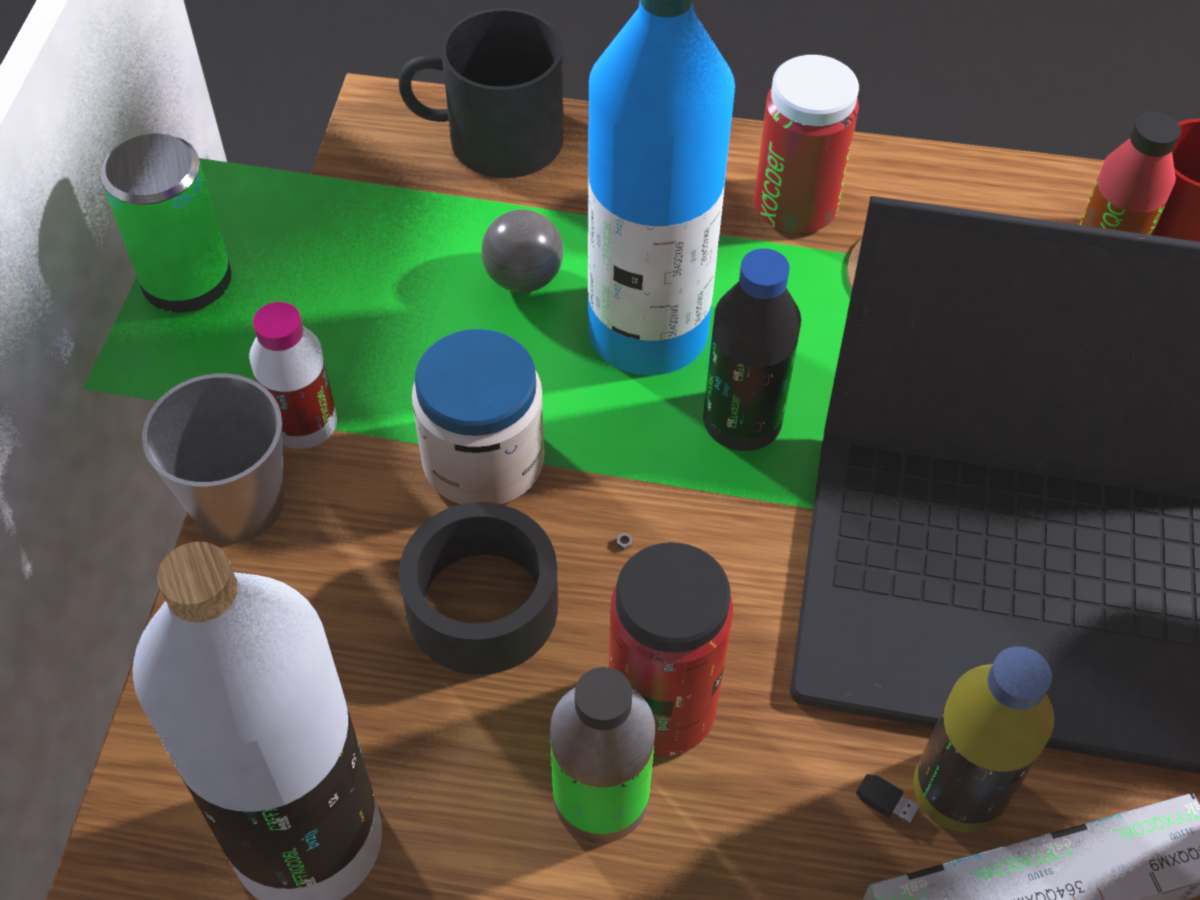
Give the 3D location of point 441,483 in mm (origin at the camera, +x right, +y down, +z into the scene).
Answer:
(-105, 22, 1003)

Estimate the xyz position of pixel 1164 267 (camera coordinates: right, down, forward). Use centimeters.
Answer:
(34.0, -11.0, 91.5)

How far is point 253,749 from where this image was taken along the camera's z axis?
2.233 feet

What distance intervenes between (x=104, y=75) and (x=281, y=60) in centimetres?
126.0

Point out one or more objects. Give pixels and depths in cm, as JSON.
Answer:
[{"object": "can", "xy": [167, 221], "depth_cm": 102.9}, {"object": "bottle", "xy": [1136, 178], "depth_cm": 104.3}]

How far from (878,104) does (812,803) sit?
158.1 cm

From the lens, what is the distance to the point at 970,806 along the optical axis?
33.90 inches

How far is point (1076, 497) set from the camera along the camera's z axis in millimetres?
1012

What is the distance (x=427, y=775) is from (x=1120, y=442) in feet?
1.631

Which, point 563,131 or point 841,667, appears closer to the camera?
point 841,667

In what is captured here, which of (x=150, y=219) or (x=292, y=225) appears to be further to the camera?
(x=292, y=225)

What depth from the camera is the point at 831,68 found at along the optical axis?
107.9cm

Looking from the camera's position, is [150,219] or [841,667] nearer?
[841,667]

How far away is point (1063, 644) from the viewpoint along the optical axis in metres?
0.951

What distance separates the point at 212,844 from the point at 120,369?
14.41 inches

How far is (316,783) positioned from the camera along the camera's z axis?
743 mm

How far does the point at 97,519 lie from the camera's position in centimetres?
120.1

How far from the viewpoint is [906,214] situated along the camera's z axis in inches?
36.36
